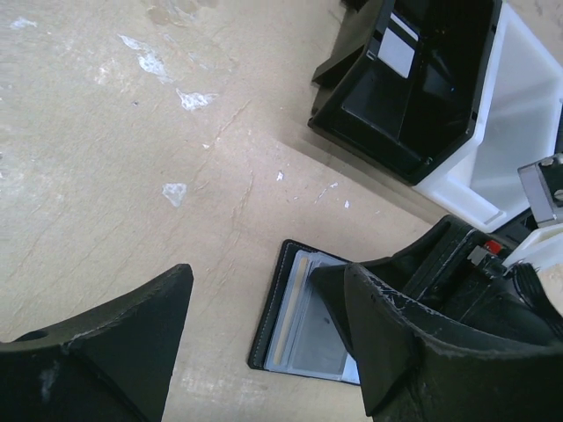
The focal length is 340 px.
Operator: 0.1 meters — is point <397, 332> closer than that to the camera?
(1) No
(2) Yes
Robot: (2) Yes
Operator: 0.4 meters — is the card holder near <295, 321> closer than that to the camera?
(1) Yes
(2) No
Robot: (1) Yes
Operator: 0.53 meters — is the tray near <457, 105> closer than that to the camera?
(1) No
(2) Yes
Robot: (2) Yes
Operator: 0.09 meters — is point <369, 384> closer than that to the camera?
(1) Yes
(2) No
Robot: (2) No
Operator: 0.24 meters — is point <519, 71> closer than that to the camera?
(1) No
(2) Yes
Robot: (1) No
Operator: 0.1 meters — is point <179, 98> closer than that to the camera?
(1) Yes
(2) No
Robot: (2) No
